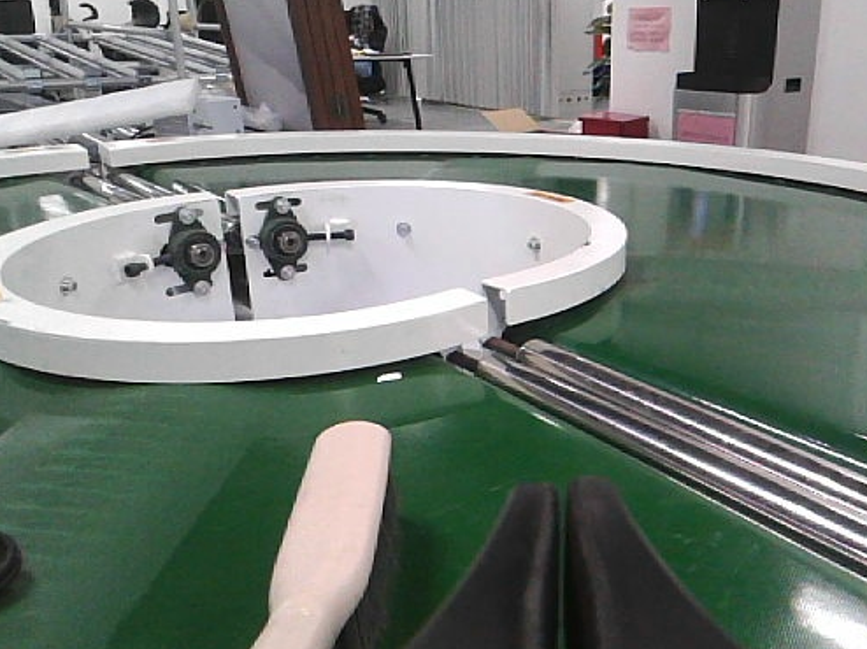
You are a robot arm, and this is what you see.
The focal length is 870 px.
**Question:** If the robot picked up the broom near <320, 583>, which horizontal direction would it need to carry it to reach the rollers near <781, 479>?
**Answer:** Right.

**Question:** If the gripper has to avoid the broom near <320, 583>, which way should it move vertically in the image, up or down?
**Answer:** Up.

